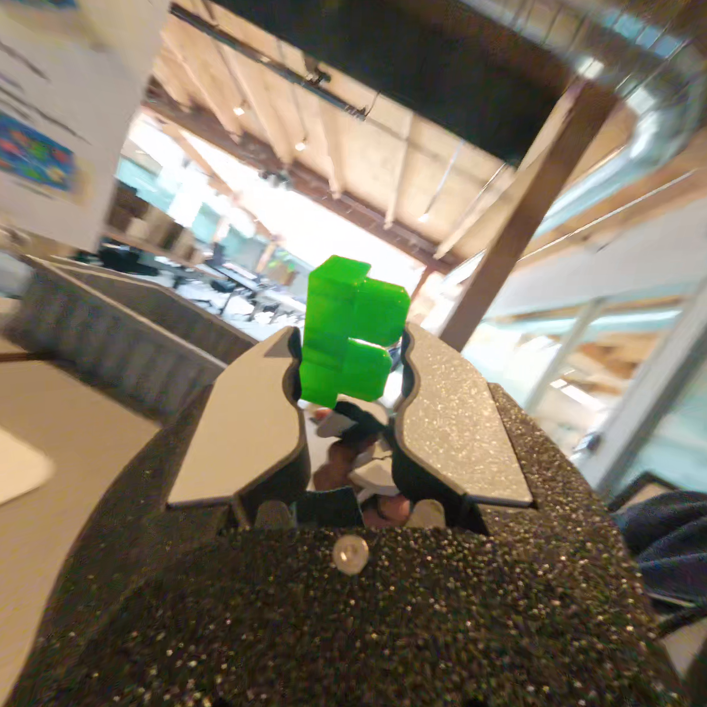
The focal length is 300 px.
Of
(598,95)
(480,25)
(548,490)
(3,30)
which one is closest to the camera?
(548,490)

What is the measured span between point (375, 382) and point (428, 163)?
186.53 inches

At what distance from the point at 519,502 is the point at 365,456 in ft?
0.804

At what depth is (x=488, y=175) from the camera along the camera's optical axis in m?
3.590

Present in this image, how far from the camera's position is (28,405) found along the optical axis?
0.290 m

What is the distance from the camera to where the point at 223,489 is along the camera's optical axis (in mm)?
64

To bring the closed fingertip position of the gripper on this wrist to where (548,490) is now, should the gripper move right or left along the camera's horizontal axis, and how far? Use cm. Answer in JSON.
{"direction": "right", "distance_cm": 4.4}

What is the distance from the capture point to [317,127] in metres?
4.588

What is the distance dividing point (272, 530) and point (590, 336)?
3981 millimetres

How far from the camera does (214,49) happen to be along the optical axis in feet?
13.536

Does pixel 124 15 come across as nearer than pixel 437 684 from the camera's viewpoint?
No

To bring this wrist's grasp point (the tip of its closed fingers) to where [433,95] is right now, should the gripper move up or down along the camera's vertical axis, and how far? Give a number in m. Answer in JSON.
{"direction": "up", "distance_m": 1.702}

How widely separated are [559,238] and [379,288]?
4.897m

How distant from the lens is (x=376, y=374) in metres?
0.131

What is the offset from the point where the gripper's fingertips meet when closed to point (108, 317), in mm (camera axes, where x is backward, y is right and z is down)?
(-230, -315, -39)

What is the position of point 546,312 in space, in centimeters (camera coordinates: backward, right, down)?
(-409.4, 266.6, -57.2)

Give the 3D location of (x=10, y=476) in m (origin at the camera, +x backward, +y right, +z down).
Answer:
(-0.219, -0.254, 0.091)

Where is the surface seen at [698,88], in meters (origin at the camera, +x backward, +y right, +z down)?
(-1.354, 1.576, -1.209)

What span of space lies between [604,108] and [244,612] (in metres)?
2.605

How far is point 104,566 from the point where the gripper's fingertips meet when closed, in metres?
0.118

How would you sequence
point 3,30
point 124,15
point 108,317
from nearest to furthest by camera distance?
point 3,30 → point 124,15 → point 108,317

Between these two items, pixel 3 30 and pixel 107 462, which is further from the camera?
pixel 107 462

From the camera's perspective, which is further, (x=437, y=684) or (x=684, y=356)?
(x=684, y=356)

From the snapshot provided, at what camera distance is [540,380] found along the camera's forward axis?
308.1 centimetres

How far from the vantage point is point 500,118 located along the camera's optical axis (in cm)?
197.0

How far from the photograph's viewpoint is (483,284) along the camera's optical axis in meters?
1.768

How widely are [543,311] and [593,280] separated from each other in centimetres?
108.1
